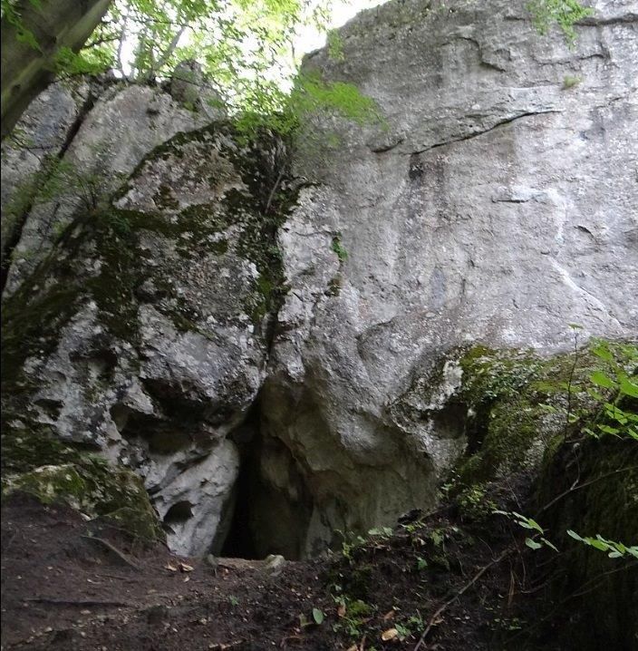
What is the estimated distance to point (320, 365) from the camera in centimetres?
678

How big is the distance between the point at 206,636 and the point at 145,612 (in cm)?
48

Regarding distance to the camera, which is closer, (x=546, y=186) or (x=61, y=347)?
(x=61, y=347)

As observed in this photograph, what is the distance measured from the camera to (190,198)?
709 centimetres

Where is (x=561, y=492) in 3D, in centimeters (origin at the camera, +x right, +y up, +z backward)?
(166, -114, -377)

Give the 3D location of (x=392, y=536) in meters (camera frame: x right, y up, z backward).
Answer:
(0.57, -1.64, -4.29)

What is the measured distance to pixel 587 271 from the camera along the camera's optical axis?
22.2 ft

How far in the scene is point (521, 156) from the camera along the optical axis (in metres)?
7.72

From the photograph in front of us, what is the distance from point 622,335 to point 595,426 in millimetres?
3114

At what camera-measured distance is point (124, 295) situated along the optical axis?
586 centimetres

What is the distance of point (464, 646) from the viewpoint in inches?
133

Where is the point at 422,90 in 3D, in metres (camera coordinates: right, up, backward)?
(1.61, 3.65, -8.57)

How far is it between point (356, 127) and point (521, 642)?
723cm

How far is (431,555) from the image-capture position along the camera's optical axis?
4031 millimetres

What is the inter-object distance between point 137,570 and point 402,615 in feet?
7.03

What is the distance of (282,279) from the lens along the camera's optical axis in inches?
284

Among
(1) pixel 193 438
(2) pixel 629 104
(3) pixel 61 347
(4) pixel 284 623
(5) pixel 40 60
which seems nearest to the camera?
(5) pixel 40 60

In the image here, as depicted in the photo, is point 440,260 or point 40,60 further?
point 440,260

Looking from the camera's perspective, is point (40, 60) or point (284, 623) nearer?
point (40, 60)

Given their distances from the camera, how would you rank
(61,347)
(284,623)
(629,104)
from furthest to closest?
(629,104) > (61,347) > (284,623)

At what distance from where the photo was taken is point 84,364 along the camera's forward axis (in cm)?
530

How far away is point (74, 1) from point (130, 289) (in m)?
3.21

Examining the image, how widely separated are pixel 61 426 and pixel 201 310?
6.54ft
